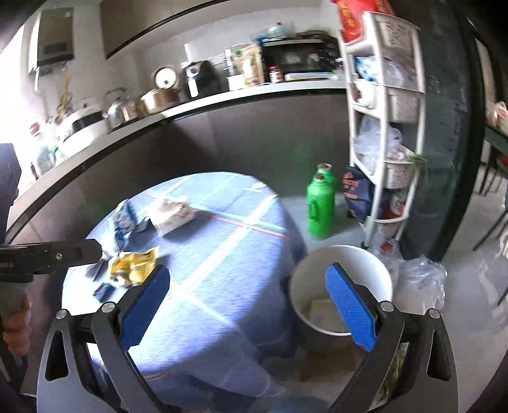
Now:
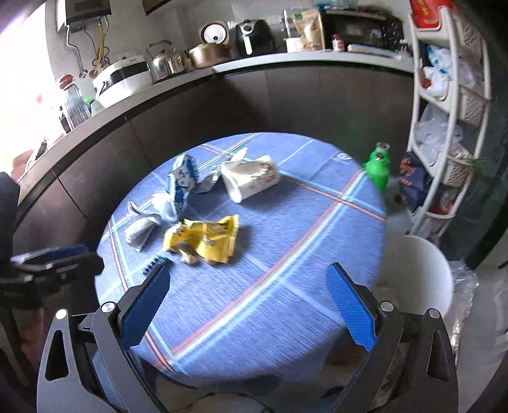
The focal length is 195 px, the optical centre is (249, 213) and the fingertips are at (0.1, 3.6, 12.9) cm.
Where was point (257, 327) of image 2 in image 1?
[165, 330]
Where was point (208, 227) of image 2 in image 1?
[135, 257]
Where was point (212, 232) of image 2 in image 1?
[138, 260]
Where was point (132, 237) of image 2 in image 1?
[87, 270]
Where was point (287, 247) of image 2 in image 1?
[194, 268]
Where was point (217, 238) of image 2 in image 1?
[140, 264]
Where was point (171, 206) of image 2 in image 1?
[114, 243]
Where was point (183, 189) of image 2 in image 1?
[124, 230]
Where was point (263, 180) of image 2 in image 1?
[178, 217]
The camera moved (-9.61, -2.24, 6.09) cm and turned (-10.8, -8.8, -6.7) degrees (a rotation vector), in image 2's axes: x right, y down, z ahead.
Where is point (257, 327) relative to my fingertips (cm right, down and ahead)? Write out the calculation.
In image 1: (165, 330)
Lens distortion: too large to triangulate
Depth by eye ≈ 17.9 cm
Right of the camera ≈ 0.9 cm
Down from the camera ≈ 11.9 cm
From the fingertips = (right, down, depth) − fingertips = (0.9, 11.9, 17.9) − (0.1, 3.6, 12.9) = (0.8, 8.3, 5.0) cm
Would the fingertips close on that exact spot? no
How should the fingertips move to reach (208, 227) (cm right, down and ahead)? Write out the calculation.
In image 1: (135, 257)
Lens distortion: too large to triangulate
Depth by eye ≈ 25.1 cm
Right of the camera = (x − centre x) × depth / focal length = (208 − 249) × 25.1 / 195 = -5.3 cm
Down from the camera = (y − centre y) × depth / focal length = (227 − 213) × 25.1 / 195 = 1.8 cm
From the fingertips = (right, down, depth) − fingertips = (-5.3, 1.8, 25.1) − (0.1, 3.6, 12.9) = (-5.4, -1.8, 12.2) cm
Would the fingertips close on that exact spot? no
